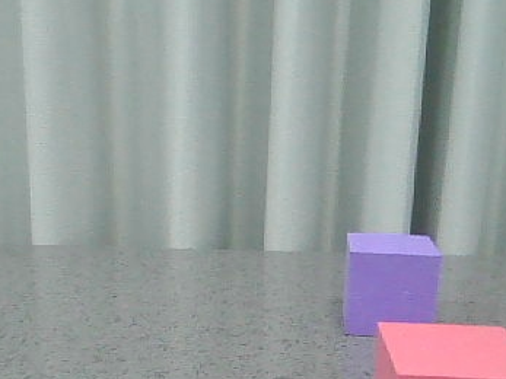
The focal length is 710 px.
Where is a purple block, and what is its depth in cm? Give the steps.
Pixel: (392, 267)
Edge pixels: (346, 284), (438, 284)
Apparent size = 438 - 346 = 92 px
True size ≈ 6.1 cm
Depth = focal length · true size / apparent size = 710 · 6.1 / 92 = 47.1 cm
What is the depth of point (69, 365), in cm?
43.1
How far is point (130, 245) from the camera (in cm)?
73.6
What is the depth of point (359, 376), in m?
0.425
